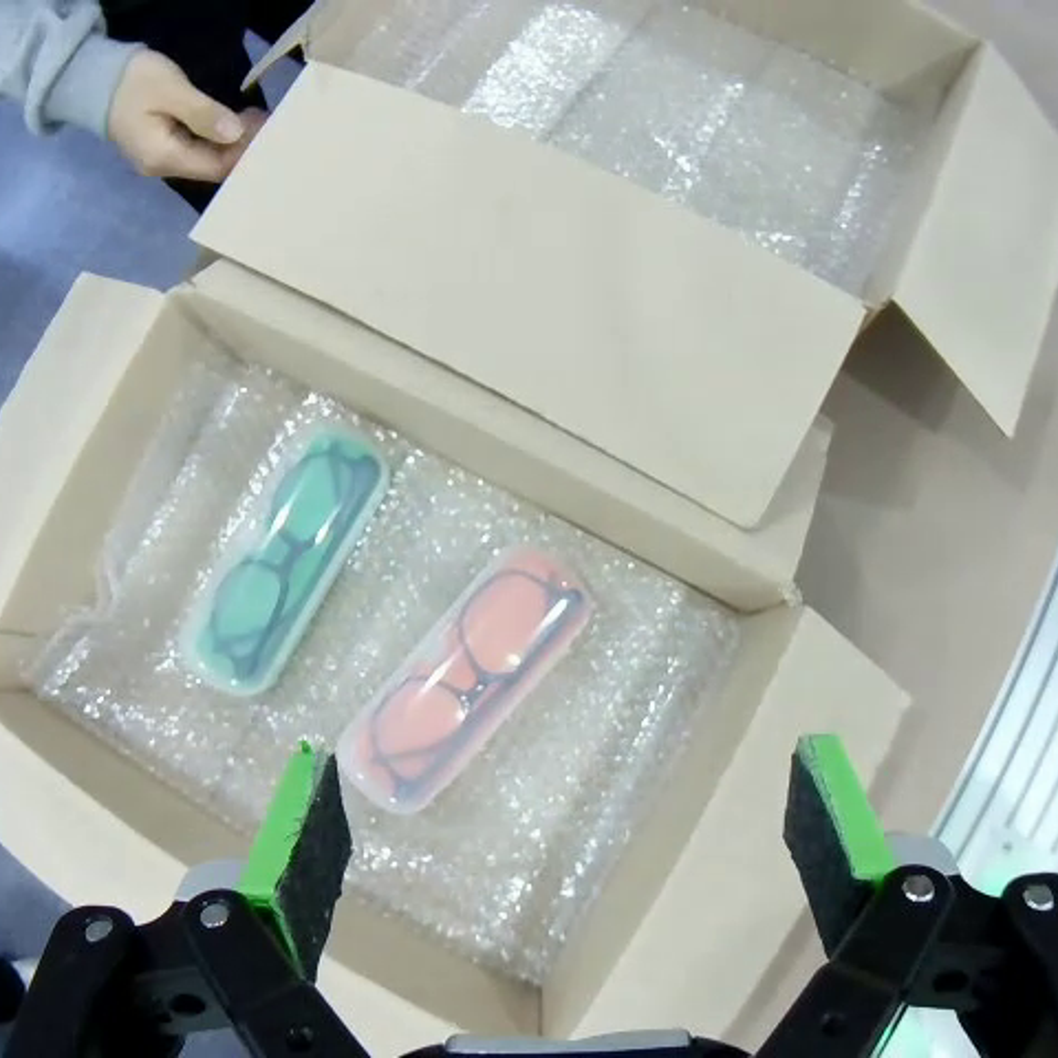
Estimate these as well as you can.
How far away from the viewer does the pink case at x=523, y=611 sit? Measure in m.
0.448 m
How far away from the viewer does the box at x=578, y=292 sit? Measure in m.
0.390 m
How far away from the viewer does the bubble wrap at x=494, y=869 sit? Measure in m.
0.425 m
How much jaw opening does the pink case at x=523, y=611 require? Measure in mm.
62 mm
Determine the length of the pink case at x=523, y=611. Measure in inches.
6.7 in
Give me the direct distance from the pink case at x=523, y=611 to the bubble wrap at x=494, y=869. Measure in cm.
14.8 cm
